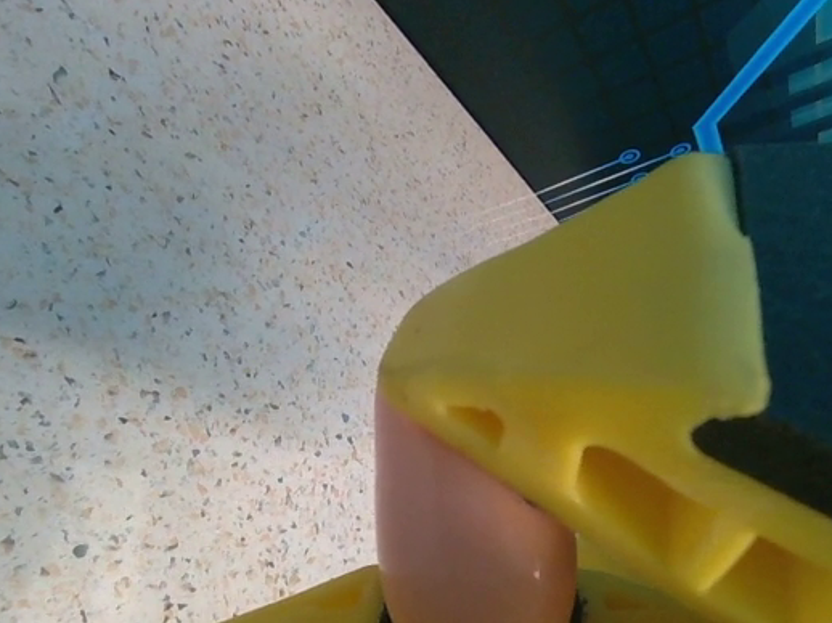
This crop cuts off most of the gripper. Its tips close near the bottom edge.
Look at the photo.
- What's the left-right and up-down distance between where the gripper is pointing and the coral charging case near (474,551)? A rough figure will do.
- 0 inches left, then 1 inch up
